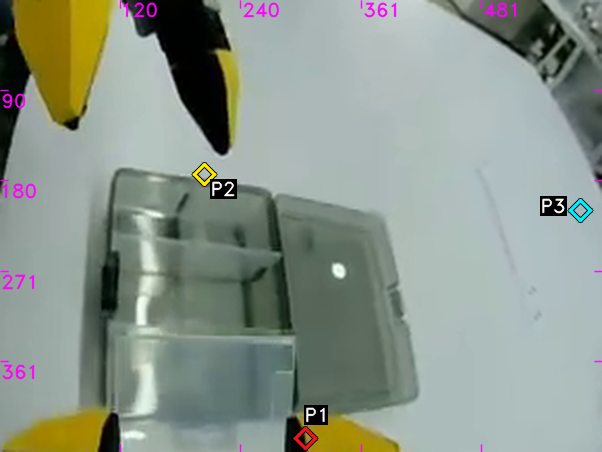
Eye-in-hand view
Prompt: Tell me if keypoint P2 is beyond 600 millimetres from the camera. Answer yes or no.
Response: no

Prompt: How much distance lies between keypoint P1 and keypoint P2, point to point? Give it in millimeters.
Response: 290 millimetres

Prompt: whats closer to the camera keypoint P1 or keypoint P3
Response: keypoint P1

